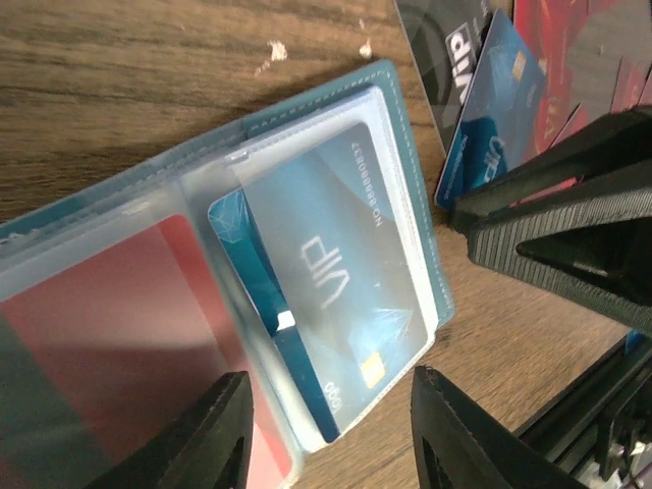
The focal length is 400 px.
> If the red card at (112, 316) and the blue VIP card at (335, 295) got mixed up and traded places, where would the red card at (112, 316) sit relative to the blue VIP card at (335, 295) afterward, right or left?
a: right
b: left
a
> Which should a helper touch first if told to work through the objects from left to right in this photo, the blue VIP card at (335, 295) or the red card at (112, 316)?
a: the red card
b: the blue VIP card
a
